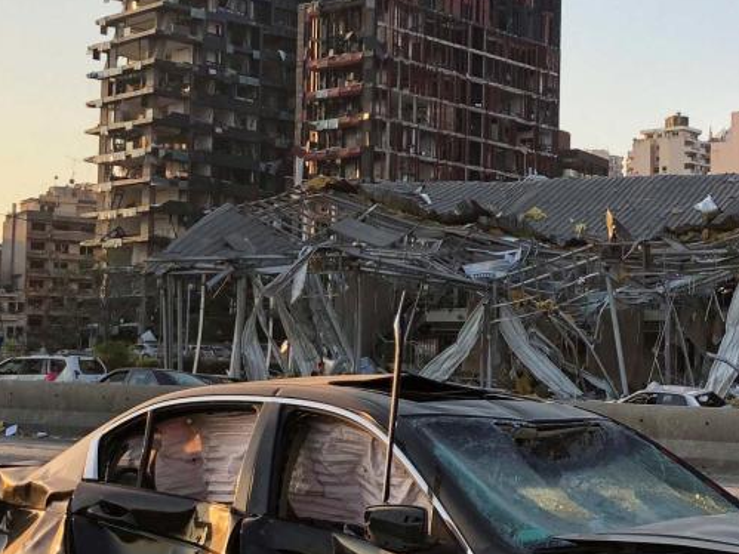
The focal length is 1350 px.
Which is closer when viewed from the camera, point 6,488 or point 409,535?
point 409,535

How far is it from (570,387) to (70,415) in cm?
1506

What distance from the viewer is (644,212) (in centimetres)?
4880

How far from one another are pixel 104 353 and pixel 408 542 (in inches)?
1862

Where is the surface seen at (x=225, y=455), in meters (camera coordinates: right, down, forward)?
(-0.54, 0.68, 5.21)

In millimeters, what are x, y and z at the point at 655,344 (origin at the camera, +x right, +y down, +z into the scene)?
(9313, 2206, 43394)

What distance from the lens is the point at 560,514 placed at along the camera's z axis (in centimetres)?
447

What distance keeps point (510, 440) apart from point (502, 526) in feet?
2.03

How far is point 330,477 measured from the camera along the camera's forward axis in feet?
15.9

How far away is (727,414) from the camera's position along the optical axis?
67.2 ft

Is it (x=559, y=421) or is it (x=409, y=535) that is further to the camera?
(x=559, y=421)

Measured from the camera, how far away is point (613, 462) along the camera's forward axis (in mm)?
5068

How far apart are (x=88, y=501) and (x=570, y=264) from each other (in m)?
30.2

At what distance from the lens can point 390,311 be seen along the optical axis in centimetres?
4315

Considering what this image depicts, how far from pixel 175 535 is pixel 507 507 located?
4.62 ft

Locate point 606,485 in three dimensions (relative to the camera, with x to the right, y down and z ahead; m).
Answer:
(0.86, 0.76, 4.84)

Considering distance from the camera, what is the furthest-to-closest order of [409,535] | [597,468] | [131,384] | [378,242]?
[378,242]
[131,384]
[597,468]
[409,535]

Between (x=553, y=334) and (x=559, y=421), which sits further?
(x=553, y=334)

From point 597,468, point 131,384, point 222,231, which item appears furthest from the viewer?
point 222,231

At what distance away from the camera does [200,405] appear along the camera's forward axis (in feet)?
18.0

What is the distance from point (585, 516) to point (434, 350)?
45586 mm

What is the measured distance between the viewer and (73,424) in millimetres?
25514

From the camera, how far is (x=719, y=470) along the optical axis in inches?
799
